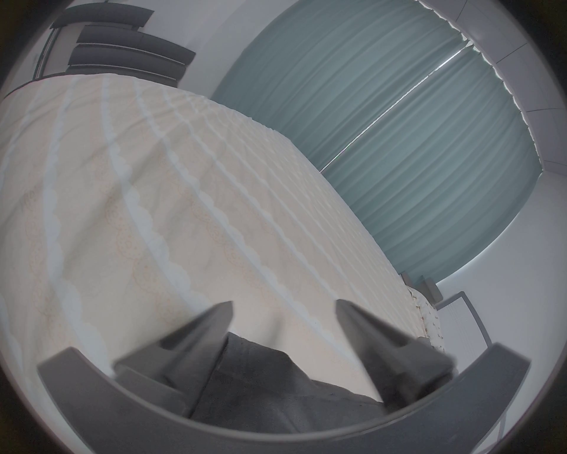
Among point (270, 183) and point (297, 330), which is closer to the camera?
point (297, 330)

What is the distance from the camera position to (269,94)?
1.237 meters

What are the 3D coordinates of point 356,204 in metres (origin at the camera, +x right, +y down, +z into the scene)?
(0.668, -0.204, 1.296)

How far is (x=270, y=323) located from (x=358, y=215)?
139.5cm

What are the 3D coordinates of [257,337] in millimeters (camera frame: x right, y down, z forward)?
(-21, 96, 116)

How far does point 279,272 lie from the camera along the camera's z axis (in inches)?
7.20

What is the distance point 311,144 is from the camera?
50.19 inches

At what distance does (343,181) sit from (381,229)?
57.9 centimetres

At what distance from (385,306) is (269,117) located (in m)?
1.694

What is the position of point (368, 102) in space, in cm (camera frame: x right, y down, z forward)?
(72.5, -104.8, 96.1)

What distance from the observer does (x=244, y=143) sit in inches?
14.52

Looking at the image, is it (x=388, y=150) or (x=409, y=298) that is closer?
(x=409, y=298)

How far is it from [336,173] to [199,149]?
4.172ft

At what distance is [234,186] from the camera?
0.223 meters

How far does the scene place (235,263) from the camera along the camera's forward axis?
0.148 m

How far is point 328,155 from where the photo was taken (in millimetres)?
1250

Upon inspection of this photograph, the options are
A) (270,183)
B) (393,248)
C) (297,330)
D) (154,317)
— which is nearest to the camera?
(154,317)

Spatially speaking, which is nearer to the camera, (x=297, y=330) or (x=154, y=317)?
(x=154, y=317)

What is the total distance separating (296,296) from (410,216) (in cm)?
150.9

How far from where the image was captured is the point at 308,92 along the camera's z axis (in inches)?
43.53

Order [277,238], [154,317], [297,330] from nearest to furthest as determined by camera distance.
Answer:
[154,317]
[297,330]
[277,238]

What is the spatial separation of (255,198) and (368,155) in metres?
1.300

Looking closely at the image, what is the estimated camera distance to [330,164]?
1.272 m
